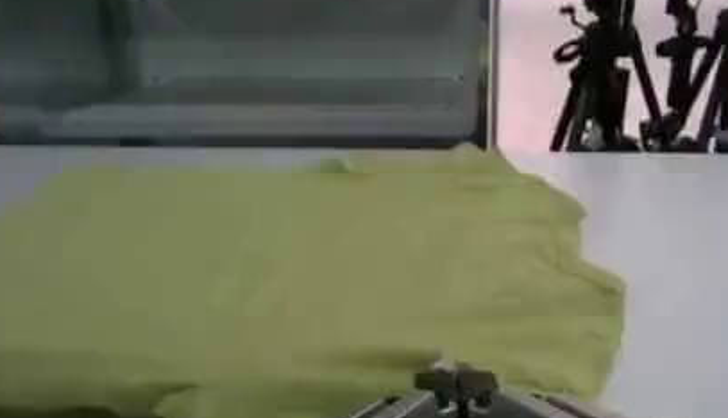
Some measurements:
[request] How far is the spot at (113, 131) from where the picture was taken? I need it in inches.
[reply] 50.8 in from the camera.
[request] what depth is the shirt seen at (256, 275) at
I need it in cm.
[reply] Approximately 42.7 cm.
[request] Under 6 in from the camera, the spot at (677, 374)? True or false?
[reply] False
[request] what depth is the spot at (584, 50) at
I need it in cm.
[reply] Depth: 117.7 cm.
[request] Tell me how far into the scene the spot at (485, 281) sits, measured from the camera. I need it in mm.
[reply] Its depth is about 393 mm.
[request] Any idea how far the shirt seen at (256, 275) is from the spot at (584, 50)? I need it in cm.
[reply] About 98.4 cm, straight-line.
